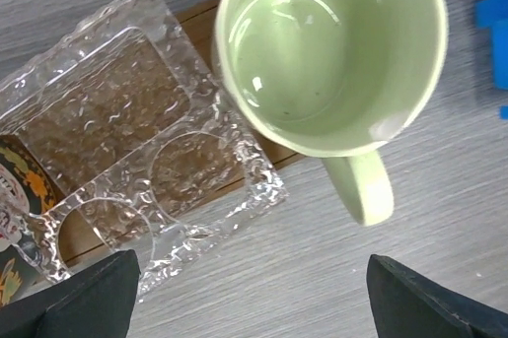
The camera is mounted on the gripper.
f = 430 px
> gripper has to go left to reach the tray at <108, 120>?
Yes
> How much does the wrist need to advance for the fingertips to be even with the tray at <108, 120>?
I'd say 5.5 cm.
